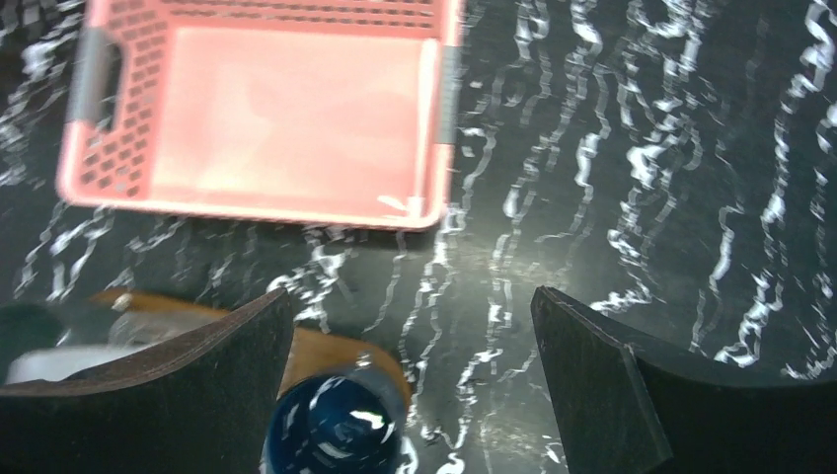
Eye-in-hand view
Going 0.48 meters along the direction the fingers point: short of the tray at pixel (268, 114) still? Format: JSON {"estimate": false}
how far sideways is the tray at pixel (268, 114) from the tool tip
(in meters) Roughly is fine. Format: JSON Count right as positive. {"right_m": -0.13}
